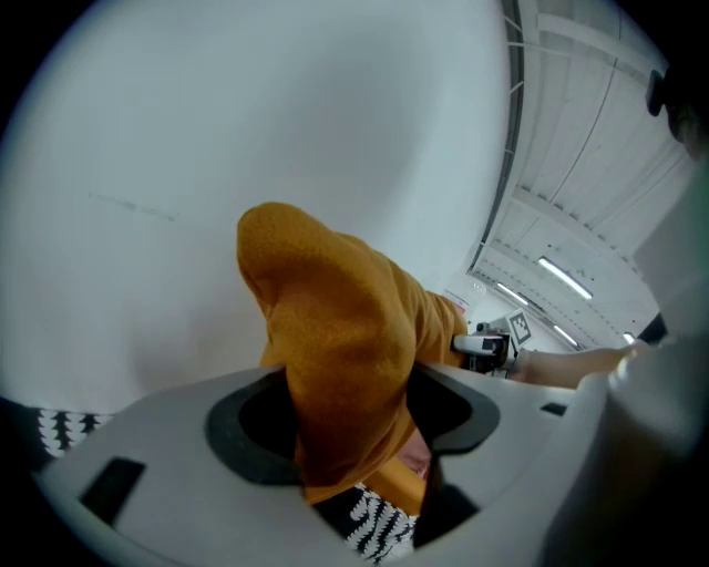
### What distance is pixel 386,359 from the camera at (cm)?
6.6 cm

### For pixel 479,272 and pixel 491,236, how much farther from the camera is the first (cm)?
218.7 cm

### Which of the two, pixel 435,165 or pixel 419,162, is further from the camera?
Pixel 435,165

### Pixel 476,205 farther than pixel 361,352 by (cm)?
94.3 cm

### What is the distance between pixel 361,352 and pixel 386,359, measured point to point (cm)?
1.1 cm

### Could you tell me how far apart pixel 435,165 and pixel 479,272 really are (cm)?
594.0 cm

